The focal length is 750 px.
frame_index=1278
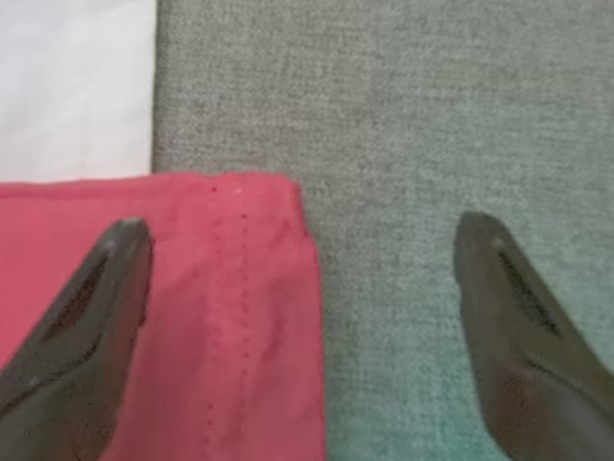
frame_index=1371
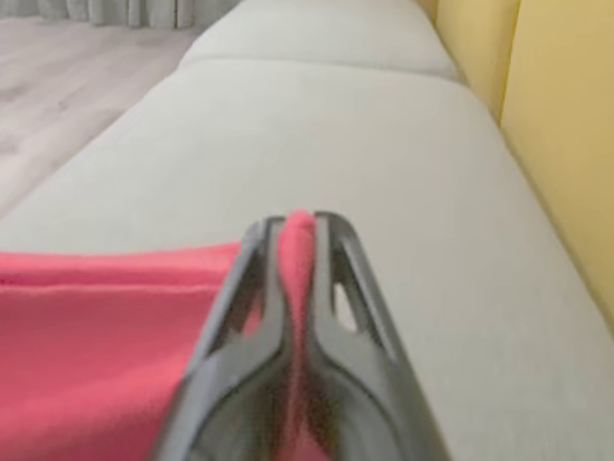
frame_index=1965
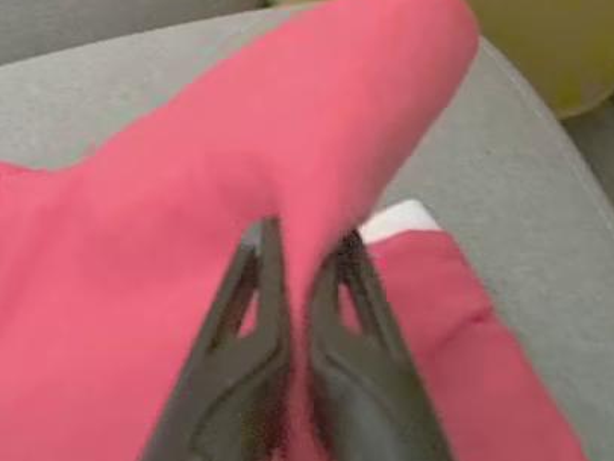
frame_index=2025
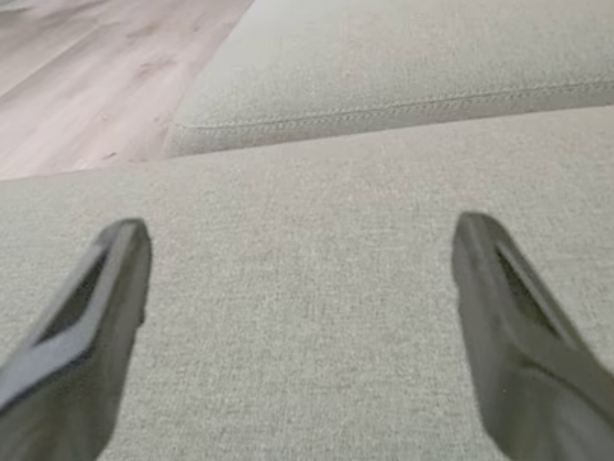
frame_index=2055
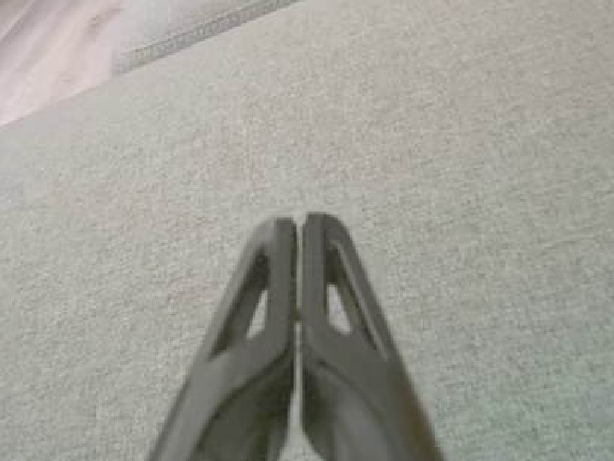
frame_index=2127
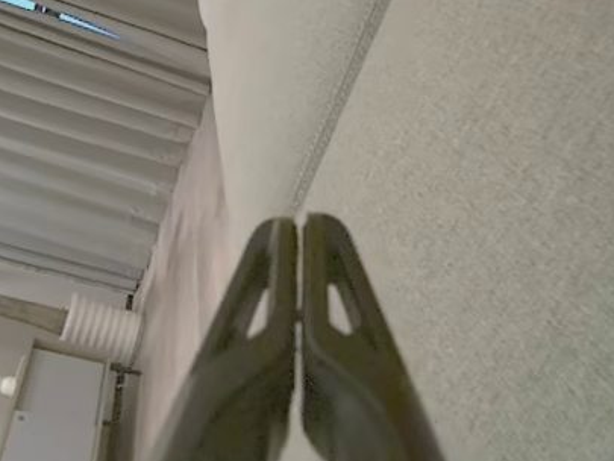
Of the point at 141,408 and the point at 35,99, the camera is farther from the point at 35,99.
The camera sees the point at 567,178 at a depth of 20.8 centimetres.
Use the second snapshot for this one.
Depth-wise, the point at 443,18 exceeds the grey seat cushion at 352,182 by 127.7 centimetres.
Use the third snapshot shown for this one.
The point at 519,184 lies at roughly 29.6 centimetres from the camera.
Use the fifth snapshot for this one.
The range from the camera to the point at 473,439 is 18.2 centimetres.
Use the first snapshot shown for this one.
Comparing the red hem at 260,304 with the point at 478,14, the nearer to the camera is the red hem at 260,304.
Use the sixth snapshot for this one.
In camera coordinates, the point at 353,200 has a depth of 35.4 centimetres.
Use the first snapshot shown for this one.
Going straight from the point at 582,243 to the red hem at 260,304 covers 5.7 centimetres.
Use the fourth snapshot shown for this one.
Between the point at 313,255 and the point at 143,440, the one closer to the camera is the point at 143,440.
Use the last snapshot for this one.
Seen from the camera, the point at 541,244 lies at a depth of 21.0 centimetres.
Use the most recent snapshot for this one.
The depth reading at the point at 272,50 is 71.3 centimetres.
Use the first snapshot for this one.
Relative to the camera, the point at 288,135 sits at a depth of 13.7 centimetres.
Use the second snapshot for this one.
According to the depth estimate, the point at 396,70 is 131.2 centimetres from the camera.
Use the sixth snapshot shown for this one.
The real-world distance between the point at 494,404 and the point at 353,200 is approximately 15.7 centimetres.
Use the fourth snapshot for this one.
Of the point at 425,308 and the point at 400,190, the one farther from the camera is the point at 400,190.
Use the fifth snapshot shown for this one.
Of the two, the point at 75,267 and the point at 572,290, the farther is the point at 75,267.
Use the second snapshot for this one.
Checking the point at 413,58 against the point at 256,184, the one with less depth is the point at 256,184.
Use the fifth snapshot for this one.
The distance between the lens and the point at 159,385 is 22.9 centimetres.
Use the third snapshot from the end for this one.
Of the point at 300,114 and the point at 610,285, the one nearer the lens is the point at 610,285.
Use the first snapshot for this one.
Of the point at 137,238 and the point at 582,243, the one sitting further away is the point at 582,243.
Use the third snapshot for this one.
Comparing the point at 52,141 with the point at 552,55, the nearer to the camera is the point at 52,141.
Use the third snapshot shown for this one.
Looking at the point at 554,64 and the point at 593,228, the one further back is the point at 554,64.
